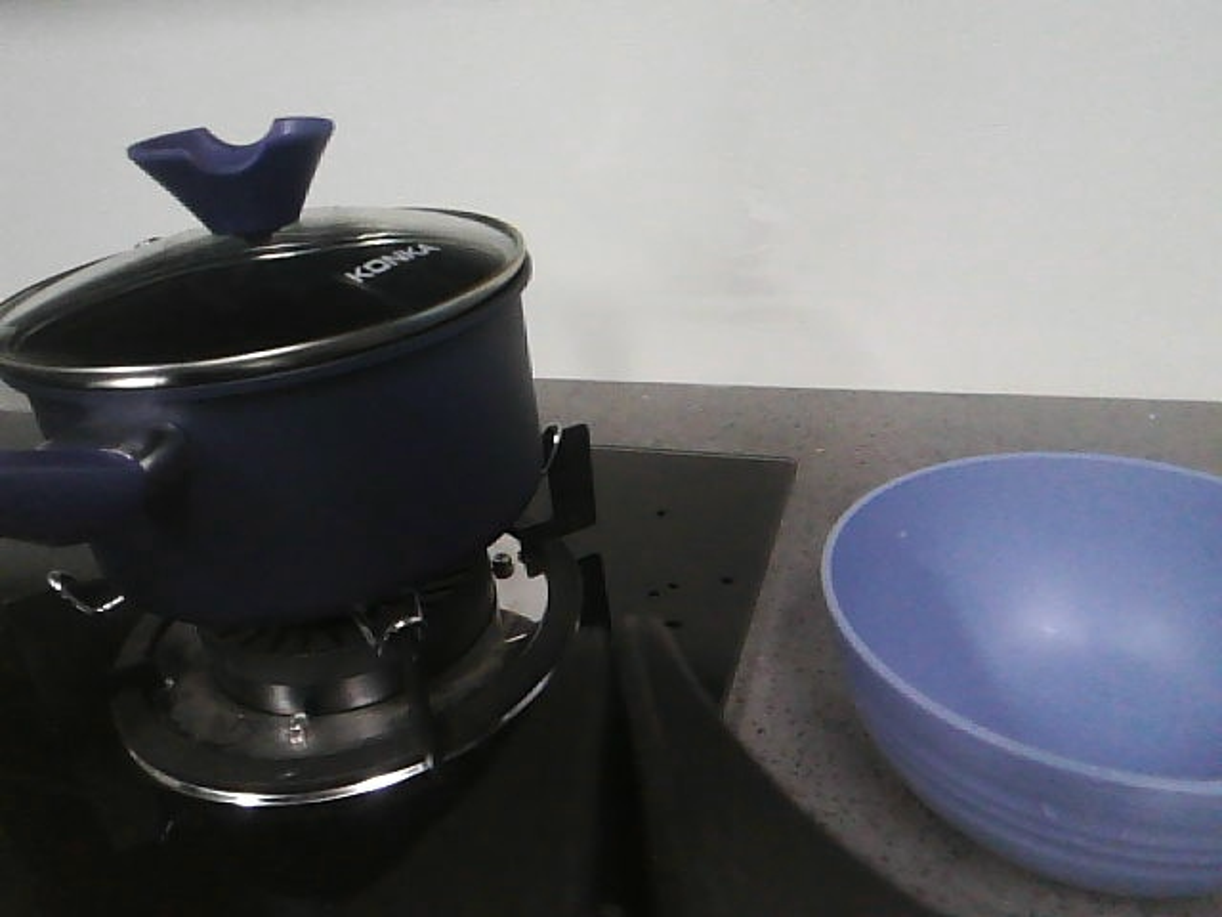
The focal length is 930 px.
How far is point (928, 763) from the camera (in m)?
0.225
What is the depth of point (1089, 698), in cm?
30.8
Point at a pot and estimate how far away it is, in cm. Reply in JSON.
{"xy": [281, 402], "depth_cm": 24.8}
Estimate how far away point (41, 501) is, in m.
0.214
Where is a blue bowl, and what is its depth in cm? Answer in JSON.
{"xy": [1024, 600], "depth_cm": 32.7}
